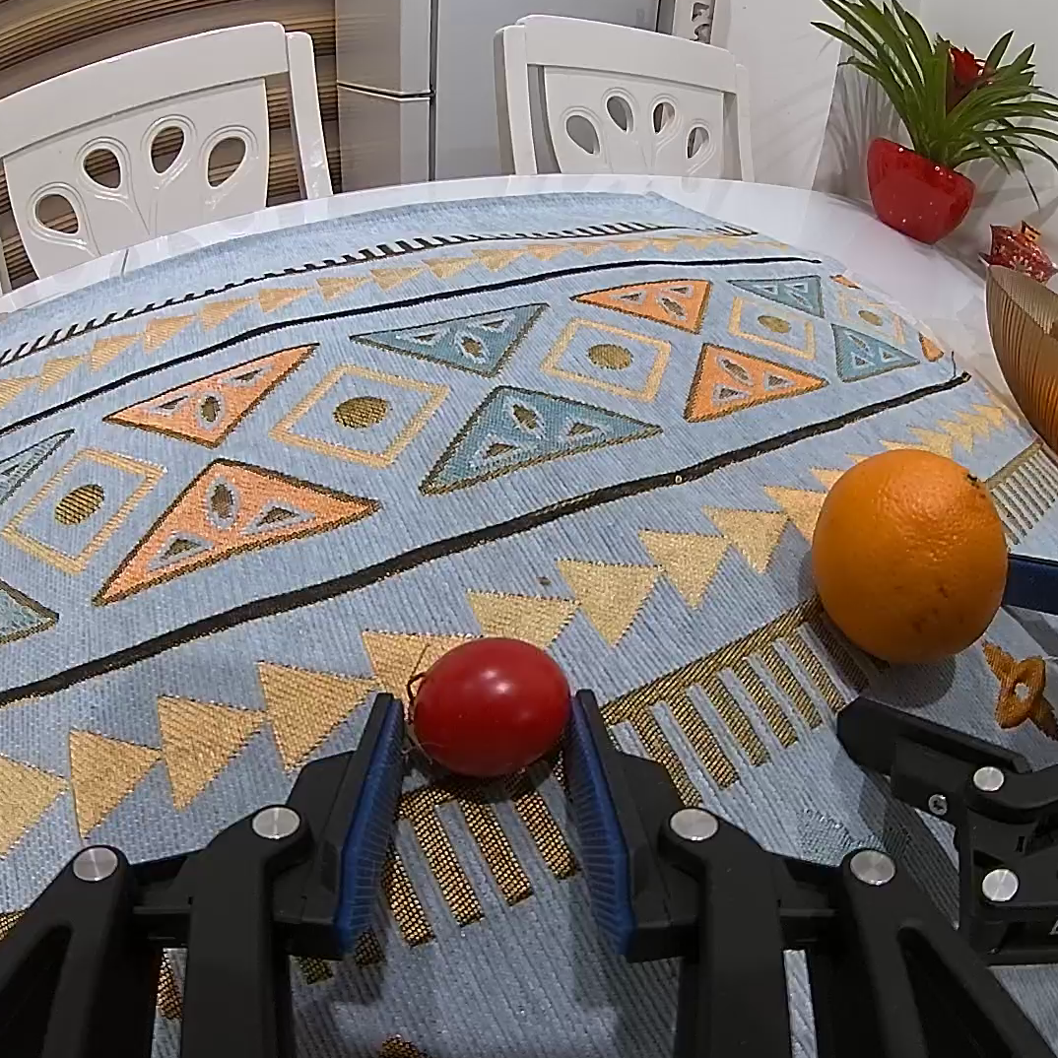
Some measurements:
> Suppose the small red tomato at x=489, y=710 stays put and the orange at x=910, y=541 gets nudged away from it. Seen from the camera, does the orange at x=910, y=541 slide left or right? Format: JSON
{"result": "right"}
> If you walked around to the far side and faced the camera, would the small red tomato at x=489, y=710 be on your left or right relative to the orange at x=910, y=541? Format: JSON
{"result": "right"}
